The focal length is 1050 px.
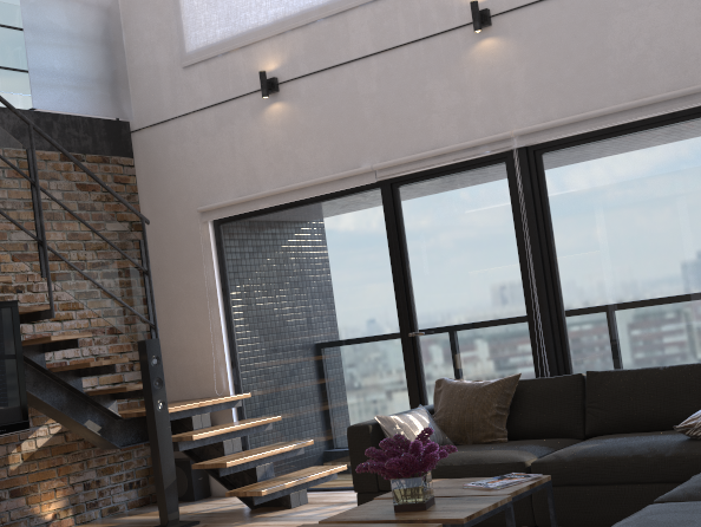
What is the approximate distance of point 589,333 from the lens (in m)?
6.16

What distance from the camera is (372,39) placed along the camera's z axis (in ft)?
22.7

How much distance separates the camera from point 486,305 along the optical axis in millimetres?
6567

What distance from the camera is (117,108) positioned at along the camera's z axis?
8.16 m

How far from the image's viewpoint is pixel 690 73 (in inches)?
224

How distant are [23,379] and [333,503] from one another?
2.07 m

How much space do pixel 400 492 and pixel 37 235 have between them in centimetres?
322

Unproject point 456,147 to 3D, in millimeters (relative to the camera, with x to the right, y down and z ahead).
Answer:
(661, -725, 6521)

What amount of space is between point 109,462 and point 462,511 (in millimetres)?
4399

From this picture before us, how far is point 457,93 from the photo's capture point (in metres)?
6.56

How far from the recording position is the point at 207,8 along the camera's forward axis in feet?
25.6

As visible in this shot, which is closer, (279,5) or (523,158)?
(523,158)

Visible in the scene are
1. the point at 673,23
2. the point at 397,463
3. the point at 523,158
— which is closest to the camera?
the point at 397,463

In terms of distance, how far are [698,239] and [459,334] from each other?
1.66 meters

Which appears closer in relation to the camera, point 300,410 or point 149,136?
point 300,410

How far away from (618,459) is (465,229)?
2.28 metres

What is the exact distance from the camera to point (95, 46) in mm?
8071

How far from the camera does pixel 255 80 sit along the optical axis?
7543mm

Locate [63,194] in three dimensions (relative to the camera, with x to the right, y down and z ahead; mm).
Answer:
(-1751, -420, 6485)

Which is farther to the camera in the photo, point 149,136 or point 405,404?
point 149,136

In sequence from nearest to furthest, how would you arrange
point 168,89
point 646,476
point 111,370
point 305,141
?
point 646,476
point 111,370
point 305,141
point 168,89

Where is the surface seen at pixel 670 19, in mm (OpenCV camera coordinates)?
(1775, -1349, 5742)

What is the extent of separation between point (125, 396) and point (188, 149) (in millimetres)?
1982
